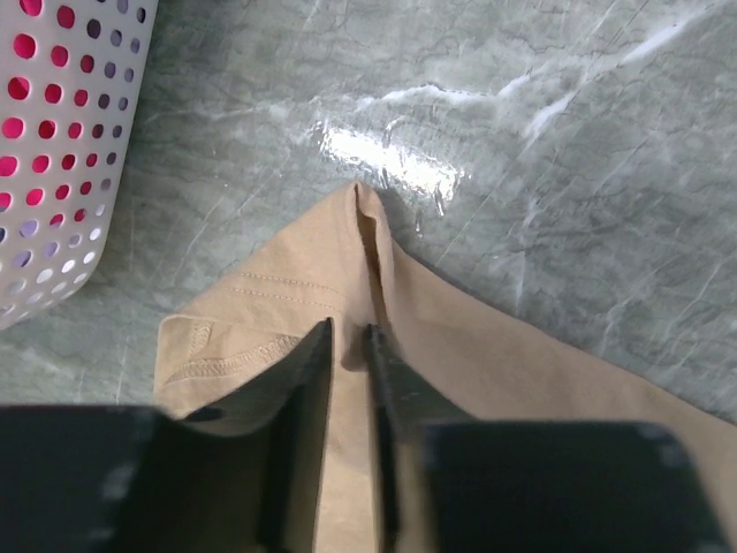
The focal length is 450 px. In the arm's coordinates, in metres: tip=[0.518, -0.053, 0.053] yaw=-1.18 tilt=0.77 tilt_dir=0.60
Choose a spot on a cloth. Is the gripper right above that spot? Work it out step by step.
Cloth: pixel (336, 265)
Going straight down, the gripper lands at: (360, 322)
Offset right in the image ≈ -0.011 m
Offset up in the image ≈ 0.020 m
Image right, in the arm's axes = (cos(yaw), sin(yaw)) = (cos(-1.18), sin(-1.18)) = (0.381, -0.925)
Image up, in the arm's axes = (-sin(yaw), cos(yaw)) = (0.925, 0.381)
Move = offset right · image right + offset up · image up = -0.011 · (0.381, -0.925) + 0.020 · (0.925, 0.381) = (0.014, 0.018) m
New position = tip + move = (0.518, -0.053) + (0.014, 0.018) = (0.532, -0.035) m
Length of the move = √(0.014² + 0.018²) = 0.023 m
Lined up (within 0.02 m)? 0.023 ≥ 0.02, so no
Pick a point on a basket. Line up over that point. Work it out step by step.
Basket: pixel (73, 54)
Going straight down, the gripper lands at: (360, 322)
Offset right in the image ≈ -0.090 m
Offset up in the image ≈ 0.090 m
Image right, in the arm's axes = (cos(yaw), sin(yaw)) = (cos(-1.18), sin(-1.18)) = (0.381, -0.925)
Image up, in the arm's axes = (-sin(yaw), cos(yaw)) = (0.925, 0.381)
Move = offset right · image right + offset up · image up = -0.090 · (0.381, -0.925) + 0.090 · (0.925, 0.381) = (0.049, 0.118) m
New position = tip + move = (0.518, -0.053) + (0.049, 0.118) = (0.567, 0.065) m
Length of the move = √(0.049² + 0.118²) = 0.128 m
Lined up before the move (within 0.02 m)? 0.128 ≥ 0.02, so no
